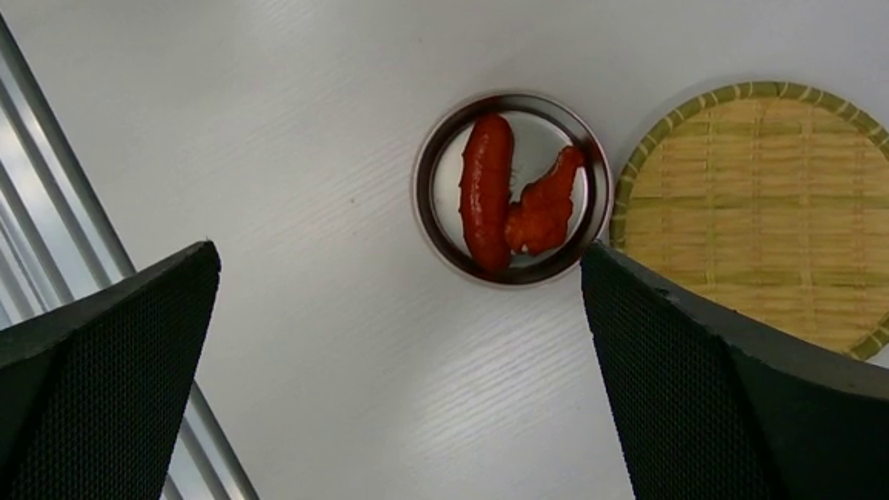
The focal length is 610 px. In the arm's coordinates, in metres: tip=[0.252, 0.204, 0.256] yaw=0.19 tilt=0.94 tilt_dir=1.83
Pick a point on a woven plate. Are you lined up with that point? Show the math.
Woven plate: at (760, 194)
Spot straight below the gripper: (433, 230)
Error right in the picture ≈ 0.198 m
Error up in the picture ≈ 0.023 m
Picture right, in the arm's axes = (cos(yaw), sin(yaw)) = (cos(0.19), sin(0.19)) = (0.982, 0.189)
Picture up, in the arm's axes = (-sin(yaw), cos(yaw)) = (-0.189, 0.982)
Move = error right × picture right + error up × picture up = 0.198 × (0.982, 0.189) + 0.023 × (-0.189, 0.982) = (0.190, 0.060) m
Target = tip + move = (0.252, 0.204) + (0.190, 0.060) = (0.442, 0.264) m
Length of the move = √(0.190² + 0.060²) = 0.199 m
Lined up (within 0.02 m)? 0.199 ≥ 0.02, so no
